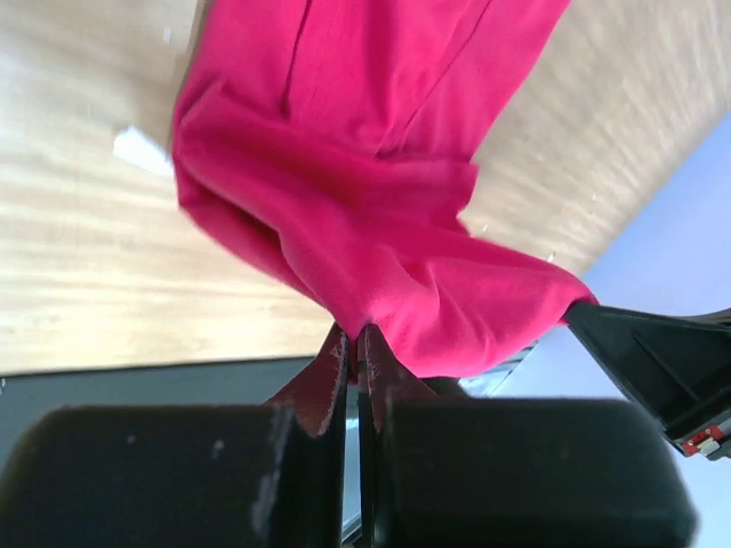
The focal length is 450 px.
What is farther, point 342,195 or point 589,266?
point 589,266

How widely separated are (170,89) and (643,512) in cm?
21.6

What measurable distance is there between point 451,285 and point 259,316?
15.4 cm

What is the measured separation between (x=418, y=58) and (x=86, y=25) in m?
0.156

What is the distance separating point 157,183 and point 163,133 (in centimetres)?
2.6

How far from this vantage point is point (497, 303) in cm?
24.1

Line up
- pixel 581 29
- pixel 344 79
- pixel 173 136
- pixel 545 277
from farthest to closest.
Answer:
1. pixel 581 29
2. pixel 545 277
3. pixel 344 79
4. pixel 173 136

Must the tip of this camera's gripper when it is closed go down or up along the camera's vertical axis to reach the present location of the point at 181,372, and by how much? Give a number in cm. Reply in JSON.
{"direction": "down", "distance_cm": 4.9}

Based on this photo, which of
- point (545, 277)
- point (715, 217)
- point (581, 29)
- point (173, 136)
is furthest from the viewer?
point (715, 217)

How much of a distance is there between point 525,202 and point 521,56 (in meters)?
0.169

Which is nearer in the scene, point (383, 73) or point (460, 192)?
point (383, 73)

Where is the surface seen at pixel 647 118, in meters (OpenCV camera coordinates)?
(0.294, -0.166, 0.464)

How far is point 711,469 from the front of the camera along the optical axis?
57.8 centimetres

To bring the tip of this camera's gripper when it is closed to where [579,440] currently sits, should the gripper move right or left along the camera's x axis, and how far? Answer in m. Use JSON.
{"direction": "right", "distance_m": 0.019}

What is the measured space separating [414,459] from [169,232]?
0.235 m

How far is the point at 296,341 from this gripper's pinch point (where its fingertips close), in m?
0.228

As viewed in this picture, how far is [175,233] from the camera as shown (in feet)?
0.787

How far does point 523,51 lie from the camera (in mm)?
289

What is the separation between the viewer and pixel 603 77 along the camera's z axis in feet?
1.220

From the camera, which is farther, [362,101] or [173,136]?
[362,101]

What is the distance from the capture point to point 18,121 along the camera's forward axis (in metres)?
0.170

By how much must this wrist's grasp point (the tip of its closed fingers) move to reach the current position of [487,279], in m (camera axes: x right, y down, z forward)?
(0.067, -0.017, 0.088)

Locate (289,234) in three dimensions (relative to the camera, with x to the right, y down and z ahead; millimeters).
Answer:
(-32, -17, 187)

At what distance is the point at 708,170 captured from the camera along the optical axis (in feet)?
2.007

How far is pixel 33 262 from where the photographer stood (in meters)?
0.206

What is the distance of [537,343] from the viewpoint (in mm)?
780

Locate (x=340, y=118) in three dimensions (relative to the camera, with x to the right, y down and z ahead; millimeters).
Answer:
(-14, -86, 242)
